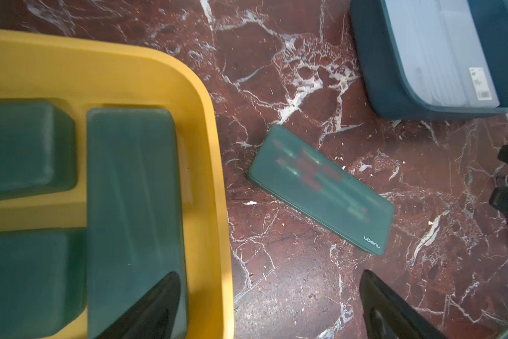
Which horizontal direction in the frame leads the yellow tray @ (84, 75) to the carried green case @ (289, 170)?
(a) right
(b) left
a
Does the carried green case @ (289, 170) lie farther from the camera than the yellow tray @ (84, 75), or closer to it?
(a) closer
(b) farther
b
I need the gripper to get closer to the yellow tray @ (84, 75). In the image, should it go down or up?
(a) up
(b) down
a
